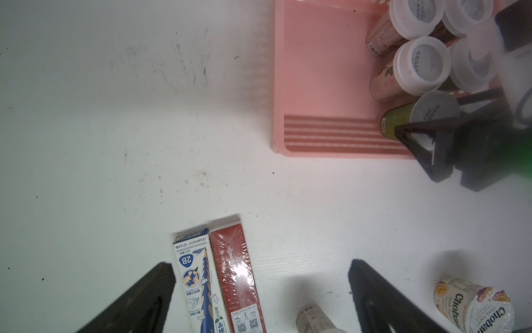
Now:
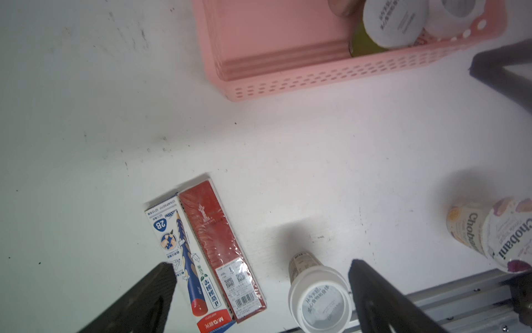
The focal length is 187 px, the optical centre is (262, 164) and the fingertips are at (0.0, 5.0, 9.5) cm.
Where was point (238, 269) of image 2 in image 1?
[252, 315]
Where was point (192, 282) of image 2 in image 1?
[207, 323]
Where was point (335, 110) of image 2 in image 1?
[359, 180]
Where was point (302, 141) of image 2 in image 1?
[328, 201]
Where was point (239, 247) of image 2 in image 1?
[257, 294]
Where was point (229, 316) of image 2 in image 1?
out of view
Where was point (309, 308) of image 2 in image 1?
out of view
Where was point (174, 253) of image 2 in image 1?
[194, 291]
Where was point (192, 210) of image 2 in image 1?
[221, 251]
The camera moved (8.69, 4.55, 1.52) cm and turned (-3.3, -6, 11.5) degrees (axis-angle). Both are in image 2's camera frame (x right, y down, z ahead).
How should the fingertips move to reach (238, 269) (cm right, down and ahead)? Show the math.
In image 1: (252, 315)
Lens distortion: small
Corrected for the turn = (252, 315) rotated by (3.3, 6, -11.5) degrees = (300, 296)
Parallax in x = 300 - 238 = 62 px
Pixels from centre = 300 - 262 = 38 px
Depth = (focal length * move right - pixels from centre * move ahead) / parallax = (187 * 8.69 - 38 * 1.52) / 62 = (1625.03 - 57.76) / 62 = 1567.27 / 62 = 25.3 cm
Right of the camera: about -3.4 cm
Down from the camera: about 13.3 cm
Offset = (right, down, depth) - fingertips = (-3.4, 13.3, 25.3) - (0.0, 5.0, 9.5) = (-3.4, 8.3, 15.8) cm
Is that point where the fingertips would close? no
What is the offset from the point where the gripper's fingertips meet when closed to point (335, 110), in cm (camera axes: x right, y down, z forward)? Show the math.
In image 1: (359, 180)
Lens distortion: small
Corrected for the turn = (359, 180) rotated by (3.3, 6, -11.5) degrees = (385, 147)
Parallax in x = 385 - 335 = 50 px
Pixels from centre = 385 - 262 = 123 px
Depth = (focal length * move right - pixels from centre * move ahead) / parallax = (187 * 8.69 - 123 * 1.52) / 50 = (1625.03 - 186.96) / 50 = 1438.07 / 50 = 28.8 cm
Right of the camera: about 11.2 cm
Down from the camera: about -7.7 cm
Offset = (right, down, depth) - fingertips = (11.2, -7.7, 28.8) - (0.0, 5.0, 9.5) = (11.2, -12.7, 19.3) cm
Is that point where the fingertips would close? no
